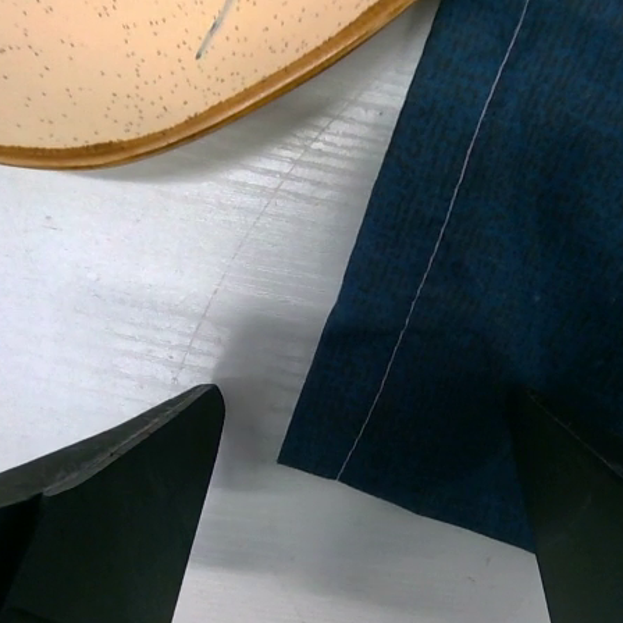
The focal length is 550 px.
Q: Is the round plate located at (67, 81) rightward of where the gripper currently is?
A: No.
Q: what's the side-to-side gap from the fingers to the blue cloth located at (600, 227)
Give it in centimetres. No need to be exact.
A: Right by 6 cm.
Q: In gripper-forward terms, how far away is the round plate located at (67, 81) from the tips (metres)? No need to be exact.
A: 0.03 m.
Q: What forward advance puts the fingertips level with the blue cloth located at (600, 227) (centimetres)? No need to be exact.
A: 2 cm.
